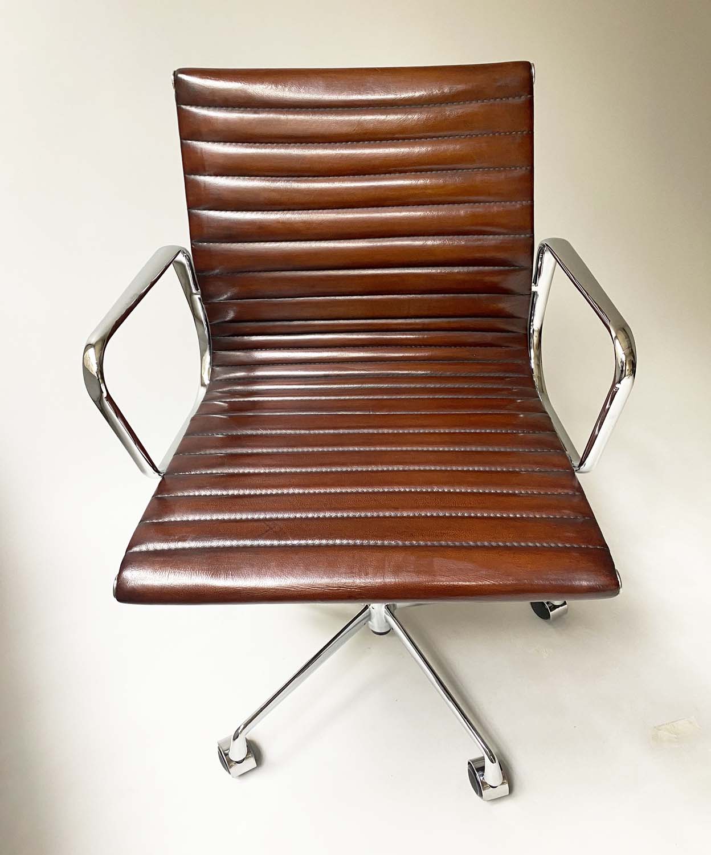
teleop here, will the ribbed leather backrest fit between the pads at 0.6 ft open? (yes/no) no
